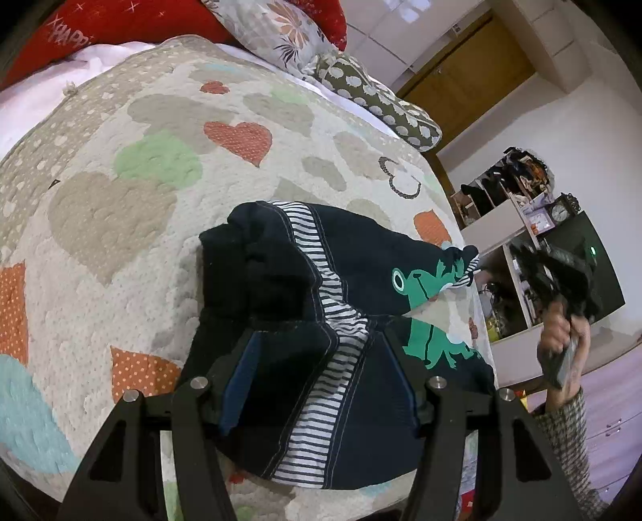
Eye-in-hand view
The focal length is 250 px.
1. Depth difference? the surface at (452, 128) vs. the surface at (295, 60).
193 centimetres.
2. Could you figure out which of the surface at (225, 161) and the surface at (473, 196) is farther away?
The surface at (473, 196).
3. Estimate the camera's range to the surface at (484, 267).
151 centimetres.
4. Can you estimate how far the surface at (473, 196) is from the surface at (161, 84)?
237 centimetres.
5. Distance of the surface at (528, 222) from the lens?
114 centimetres.
6. Please report the distance between the lens and the surface at (161, 84).
23 centimetres.
